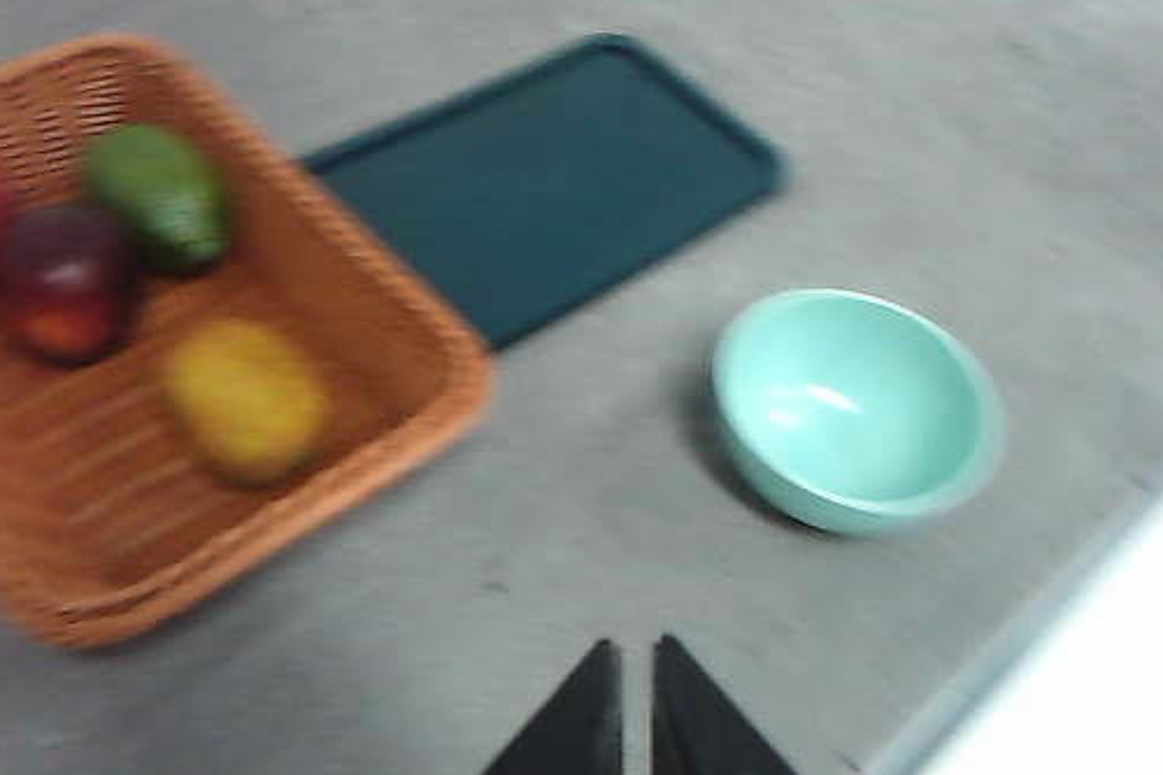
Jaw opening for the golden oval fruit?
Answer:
2.1 inches.
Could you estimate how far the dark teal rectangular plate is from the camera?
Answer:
23.1 inches.
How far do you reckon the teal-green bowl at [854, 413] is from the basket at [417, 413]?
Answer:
8.1 inches.
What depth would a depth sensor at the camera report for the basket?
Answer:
17.8 inches.
